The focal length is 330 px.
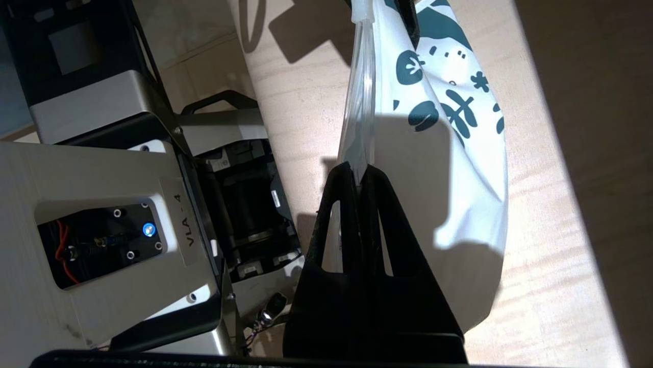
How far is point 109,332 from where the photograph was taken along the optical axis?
0.758 ft

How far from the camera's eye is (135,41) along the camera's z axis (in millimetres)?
395

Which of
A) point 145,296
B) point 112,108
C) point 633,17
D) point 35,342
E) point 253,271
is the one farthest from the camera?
point 253,271

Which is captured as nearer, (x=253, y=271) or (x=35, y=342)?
(x=35, y=342)

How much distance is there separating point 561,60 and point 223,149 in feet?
2.480

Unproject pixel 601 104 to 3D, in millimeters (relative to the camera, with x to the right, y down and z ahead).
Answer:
(193, -56, 232)

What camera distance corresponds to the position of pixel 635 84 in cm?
22.9

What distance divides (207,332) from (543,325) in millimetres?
334

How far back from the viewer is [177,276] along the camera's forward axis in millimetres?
333

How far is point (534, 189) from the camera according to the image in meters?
0.240

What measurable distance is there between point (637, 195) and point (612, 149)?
0.036 m

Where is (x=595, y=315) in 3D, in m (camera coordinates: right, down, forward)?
(0.193, 0.095, 0.236)

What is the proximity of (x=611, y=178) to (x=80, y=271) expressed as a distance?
1.696ft

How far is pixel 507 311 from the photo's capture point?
0.244 metres

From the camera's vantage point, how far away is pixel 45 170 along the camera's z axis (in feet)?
0.733

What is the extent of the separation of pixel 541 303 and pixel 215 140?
30.20 inches

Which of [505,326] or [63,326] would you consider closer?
[63,326]

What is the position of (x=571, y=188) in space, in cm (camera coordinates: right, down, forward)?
(17.5, 0.4, 23.6)

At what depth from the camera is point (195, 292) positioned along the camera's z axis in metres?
0.383

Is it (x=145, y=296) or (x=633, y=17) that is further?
(x=145, y=296)

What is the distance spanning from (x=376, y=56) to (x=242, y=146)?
74.4 cm

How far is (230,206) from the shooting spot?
885 millimetres

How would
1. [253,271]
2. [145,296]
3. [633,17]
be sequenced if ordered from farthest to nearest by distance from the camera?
[253,271]
[145,296]
[633,17]
